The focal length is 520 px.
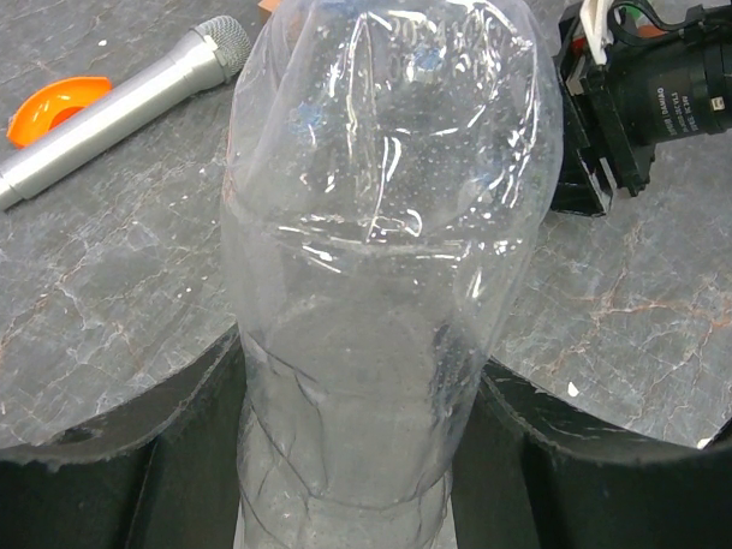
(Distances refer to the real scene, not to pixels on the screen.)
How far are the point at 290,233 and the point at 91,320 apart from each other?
0.998 ft

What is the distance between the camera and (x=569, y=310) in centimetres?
35.4

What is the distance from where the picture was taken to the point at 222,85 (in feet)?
1.43

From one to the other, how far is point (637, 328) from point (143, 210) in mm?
360

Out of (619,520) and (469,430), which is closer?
(619,520)

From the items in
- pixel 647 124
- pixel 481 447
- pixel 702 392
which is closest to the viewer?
pixel 481 447

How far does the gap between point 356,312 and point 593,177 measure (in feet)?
0.81

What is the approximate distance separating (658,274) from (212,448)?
1.172ft

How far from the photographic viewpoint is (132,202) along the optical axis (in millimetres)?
388

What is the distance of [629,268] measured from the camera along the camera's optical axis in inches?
14.49

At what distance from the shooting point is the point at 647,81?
0.878ft

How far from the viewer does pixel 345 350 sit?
0.355 feet

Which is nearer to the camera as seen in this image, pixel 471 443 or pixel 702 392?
pixel 471 443

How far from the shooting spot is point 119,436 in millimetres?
73

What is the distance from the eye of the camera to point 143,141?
1.352 feet

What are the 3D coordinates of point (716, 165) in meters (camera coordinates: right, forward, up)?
(0.273, 0.406, 0.085)

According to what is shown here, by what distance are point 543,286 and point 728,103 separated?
0.15 meters

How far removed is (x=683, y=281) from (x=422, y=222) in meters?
0.34

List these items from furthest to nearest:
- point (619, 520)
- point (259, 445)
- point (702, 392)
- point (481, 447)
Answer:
point (702, 392)
point (259, 445)
point (481, 447)
point (619, 520)

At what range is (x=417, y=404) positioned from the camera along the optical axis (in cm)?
11.2

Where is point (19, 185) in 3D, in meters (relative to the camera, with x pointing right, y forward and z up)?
(-0.253, 0.371, 0.065)

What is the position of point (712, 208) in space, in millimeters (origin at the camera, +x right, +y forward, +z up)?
(258, 389, 49)

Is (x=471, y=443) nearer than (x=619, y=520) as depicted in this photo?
No
